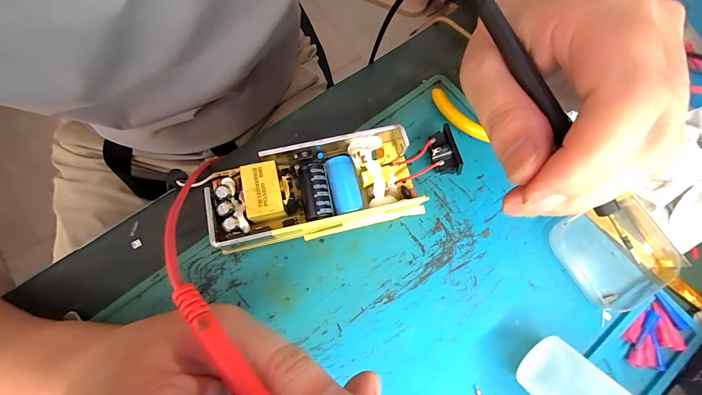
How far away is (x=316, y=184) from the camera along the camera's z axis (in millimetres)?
198

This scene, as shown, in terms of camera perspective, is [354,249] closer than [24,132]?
Yes

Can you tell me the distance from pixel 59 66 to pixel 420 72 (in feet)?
0.862

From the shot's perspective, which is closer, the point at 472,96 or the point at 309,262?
the point at 472,96

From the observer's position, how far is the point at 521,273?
21.0cm

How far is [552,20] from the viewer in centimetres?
11.6

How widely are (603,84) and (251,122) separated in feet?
1.359

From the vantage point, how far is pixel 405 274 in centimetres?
20.6

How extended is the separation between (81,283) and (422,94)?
267 mm

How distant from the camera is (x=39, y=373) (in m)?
0.120

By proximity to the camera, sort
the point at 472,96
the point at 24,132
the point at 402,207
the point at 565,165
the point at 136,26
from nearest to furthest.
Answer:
the point at 565,165
the point at 472,96
the point at 402,207
the point at 136,26
the point at 24,132

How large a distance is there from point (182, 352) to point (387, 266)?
131 mm

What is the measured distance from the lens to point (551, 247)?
0.214m

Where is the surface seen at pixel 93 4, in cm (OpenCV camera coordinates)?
(-16.0, -12.0, 19.4)

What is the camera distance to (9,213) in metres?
0.968

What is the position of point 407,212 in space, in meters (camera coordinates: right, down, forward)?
(0.036, 0.010, 0.196)

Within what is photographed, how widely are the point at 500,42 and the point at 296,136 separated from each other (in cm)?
14.6

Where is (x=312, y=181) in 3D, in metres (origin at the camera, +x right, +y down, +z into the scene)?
(-0.024, -0.010, 0.198)

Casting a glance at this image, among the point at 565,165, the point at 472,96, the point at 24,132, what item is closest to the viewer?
the point at 565,165

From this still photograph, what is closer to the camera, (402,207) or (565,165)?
(565,165)

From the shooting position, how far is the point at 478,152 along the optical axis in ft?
0.759

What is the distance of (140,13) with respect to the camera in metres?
0.218

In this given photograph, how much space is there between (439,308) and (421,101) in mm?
151
